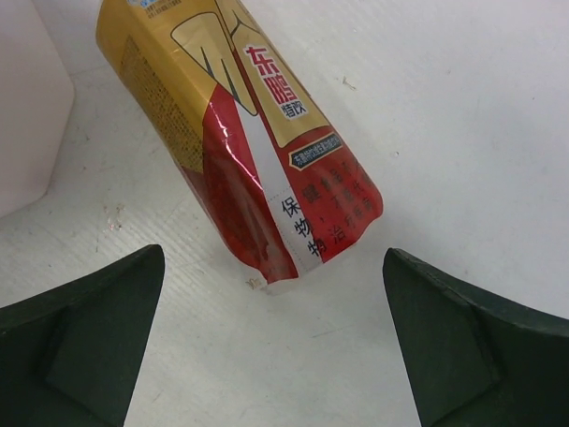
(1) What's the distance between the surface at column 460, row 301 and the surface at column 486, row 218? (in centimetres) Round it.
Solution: 14
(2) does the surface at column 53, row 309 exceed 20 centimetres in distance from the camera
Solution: no
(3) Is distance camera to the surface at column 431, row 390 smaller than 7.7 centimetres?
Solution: no
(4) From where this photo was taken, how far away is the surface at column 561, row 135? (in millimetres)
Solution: 207
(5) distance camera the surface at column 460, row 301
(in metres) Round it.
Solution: 0.09
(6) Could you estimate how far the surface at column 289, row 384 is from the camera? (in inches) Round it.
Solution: 9
